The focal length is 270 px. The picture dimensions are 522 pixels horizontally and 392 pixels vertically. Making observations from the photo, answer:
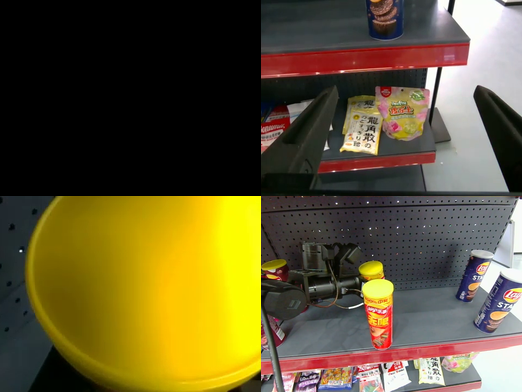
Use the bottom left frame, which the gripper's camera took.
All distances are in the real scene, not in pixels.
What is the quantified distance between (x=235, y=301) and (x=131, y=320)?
0.084 feet

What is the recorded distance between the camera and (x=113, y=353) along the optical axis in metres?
0.060

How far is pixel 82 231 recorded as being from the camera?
0.072 metres

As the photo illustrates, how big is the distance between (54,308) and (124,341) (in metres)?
0.018

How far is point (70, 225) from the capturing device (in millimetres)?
73

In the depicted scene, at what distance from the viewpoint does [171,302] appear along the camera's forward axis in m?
0.065

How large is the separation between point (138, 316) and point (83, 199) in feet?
0.118

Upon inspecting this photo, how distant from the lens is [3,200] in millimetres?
206

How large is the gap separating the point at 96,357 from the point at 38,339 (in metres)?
0.245

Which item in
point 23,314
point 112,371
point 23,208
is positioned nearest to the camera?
point 112,371

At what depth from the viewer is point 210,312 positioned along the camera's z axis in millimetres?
64

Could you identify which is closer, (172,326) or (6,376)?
(172,326)

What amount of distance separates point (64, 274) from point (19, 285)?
0.218m

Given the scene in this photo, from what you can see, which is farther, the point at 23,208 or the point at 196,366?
the point at 23,208

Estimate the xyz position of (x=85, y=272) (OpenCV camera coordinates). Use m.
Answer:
(-0.011, -0.005, 0.067)

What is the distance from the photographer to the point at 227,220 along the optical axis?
73mm

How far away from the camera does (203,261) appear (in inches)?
2.72

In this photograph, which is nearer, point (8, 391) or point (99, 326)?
point (99, 326)

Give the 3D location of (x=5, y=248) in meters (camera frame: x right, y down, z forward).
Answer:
(-0.105, -0.038, 0.229)

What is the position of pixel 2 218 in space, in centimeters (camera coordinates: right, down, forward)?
(-9.9, -5.9, 21.4)

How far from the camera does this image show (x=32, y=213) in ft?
0.762

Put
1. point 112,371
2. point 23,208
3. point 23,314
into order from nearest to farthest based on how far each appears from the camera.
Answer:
point 112,371 < point 23,208 < point 23,314
